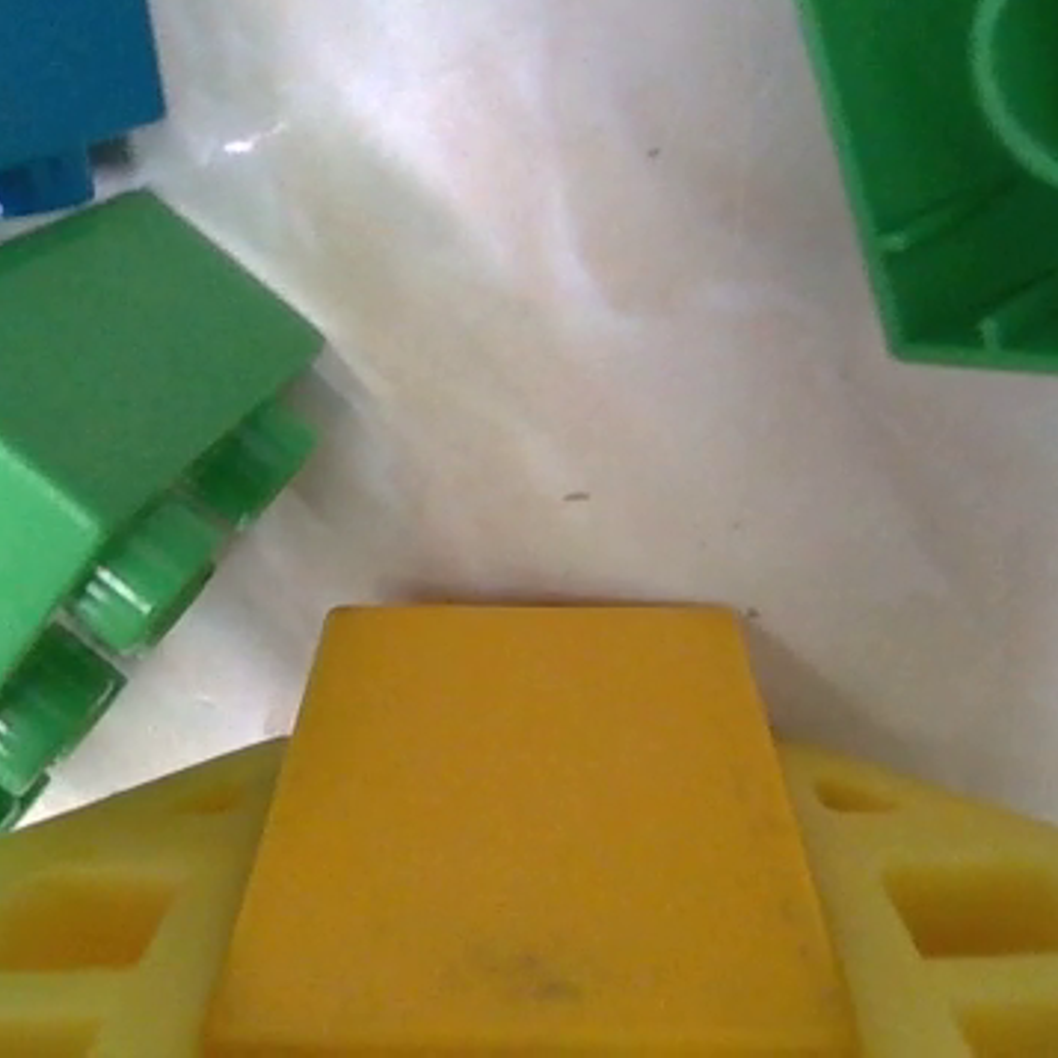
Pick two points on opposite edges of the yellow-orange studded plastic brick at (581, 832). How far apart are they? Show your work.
Physical span ~ 3.2 cm
Edges: (265, 832), (798, 832)
Span in pixels = 798 - 265 = 533 px
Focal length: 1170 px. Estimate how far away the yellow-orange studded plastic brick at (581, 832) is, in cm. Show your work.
Depth = focal length * physical span / span in pixels = 1170 * 3.2 / 533 = 7.0 cm
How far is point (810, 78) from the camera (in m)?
0.076
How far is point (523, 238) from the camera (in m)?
0.084
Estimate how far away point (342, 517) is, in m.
0.096
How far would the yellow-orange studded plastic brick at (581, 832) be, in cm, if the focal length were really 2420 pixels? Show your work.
Depth = focal length * physical span / span in pixels = 2420 * 3.2 / 533 = 14.5 cm
